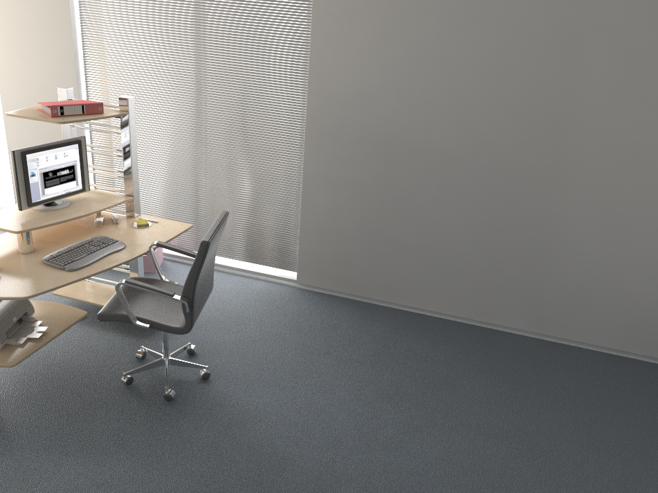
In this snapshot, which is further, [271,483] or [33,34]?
[33,34]

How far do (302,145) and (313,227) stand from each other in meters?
0.66

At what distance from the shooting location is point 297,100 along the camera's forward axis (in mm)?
4635

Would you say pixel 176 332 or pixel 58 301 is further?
pixel 58 301

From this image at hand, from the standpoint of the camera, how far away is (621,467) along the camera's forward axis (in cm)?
341

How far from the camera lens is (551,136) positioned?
412 cm

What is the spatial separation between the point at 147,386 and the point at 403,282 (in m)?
2.09

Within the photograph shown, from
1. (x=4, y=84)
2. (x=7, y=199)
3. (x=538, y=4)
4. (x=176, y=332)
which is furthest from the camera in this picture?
(x=7, y=199)

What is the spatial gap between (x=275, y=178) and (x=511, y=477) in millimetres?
2811

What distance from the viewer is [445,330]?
4644mm

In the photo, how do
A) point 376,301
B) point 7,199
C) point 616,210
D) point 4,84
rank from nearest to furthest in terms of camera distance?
1. point 616,210
2. point 376,301
3. point 4,84
4. point 7,199

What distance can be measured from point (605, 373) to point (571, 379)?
29 cm

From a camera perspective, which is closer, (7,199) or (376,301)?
(376,301)

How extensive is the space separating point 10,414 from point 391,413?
2.18 meters

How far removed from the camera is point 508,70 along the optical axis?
4045 millimetres

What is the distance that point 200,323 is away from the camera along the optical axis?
14.7ft

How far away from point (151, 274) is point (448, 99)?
2.78 m

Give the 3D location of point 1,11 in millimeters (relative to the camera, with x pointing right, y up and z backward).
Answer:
(-2669, 1919, -5052)

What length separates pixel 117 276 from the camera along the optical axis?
5.08 meters

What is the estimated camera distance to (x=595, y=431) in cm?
367

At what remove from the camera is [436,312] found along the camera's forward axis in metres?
4.84

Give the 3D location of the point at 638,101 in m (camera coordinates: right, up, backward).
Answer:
(1.97, 0.92, -3.88)

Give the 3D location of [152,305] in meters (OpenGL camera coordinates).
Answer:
(-1.04, -0.35, -3.63)
